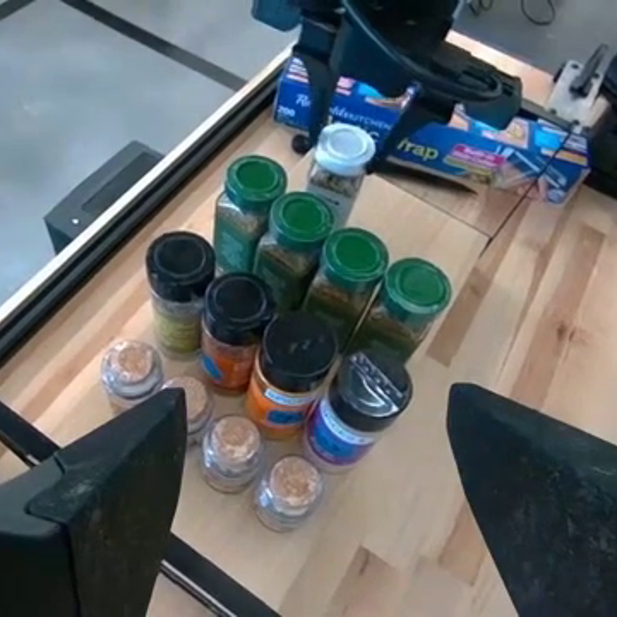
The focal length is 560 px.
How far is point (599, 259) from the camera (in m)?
0.595
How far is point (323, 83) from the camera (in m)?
0.376
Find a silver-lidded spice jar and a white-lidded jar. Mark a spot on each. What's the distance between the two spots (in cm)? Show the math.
Silver-lidded spice jar: at (290, 485), depth ≈ 33.3 cm
White-lidded jar: at (340, 160), depth ≈ 38.4 cm
Difference across the image ≈ 21.3 cm
Depth difference = 38.4 − 33.3 = 5.1 cm
Distance = √(difference across the image² + depth difference²) = √(21.3² + 5.1²) = 21.9 cm
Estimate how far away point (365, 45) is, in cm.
32.1
